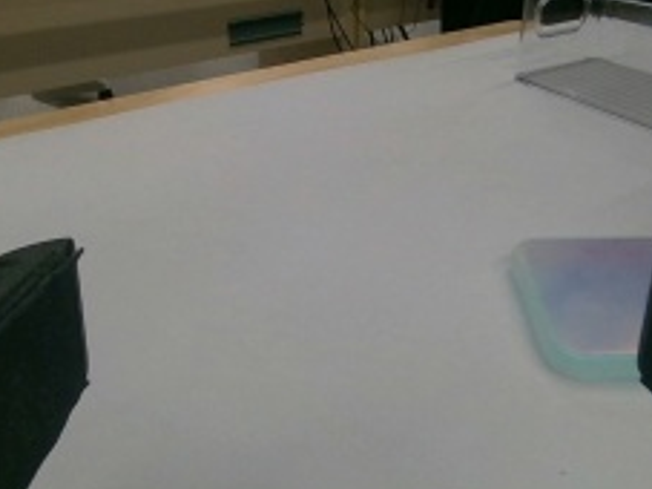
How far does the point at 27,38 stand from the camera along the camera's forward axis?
130.8cm

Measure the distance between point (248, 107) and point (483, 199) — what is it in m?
0.19

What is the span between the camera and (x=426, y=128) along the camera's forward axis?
40.2 centimetres

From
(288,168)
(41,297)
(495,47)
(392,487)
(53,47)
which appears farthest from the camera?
(53,47)

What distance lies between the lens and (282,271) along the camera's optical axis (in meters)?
0.27

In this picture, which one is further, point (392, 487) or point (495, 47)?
point (495, 47)

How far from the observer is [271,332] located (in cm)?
23.5

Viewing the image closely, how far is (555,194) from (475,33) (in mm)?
404

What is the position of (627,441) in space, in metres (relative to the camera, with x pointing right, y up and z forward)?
(0.090, -0.059, 0.193)

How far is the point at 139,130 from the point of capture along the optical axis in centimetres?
40.3

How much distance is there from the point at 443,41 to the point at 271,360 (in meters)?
0.47

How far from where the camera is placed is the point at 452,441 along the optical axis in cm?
19.2

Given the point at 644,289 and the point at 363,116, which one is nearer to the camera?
the point at 644,289

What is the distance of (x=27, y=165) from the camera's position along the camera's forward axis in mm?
359

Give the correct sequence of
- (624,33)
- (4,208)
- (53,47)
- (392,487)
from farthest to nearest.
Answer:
(53,47), (624,33), (4,208), (392,487)

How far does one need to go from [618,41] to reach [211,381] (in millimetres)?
349

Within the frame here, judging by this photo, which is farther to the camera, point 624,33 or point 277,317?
point 624,33

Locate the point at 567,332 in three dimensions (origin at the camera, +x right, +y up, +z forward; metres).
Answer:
(0.087, -0.032, 0.230)

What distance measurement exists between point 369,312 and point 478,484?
0.08 m

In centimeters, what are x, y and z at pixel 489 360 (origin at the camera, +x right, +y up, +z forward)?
(5.7, -4.0, 22.2)

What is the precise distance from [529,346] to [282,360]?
0.292 ft

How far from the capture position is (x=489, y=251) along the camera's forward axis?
28.2cm

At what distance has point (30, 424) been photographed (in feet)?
0.25
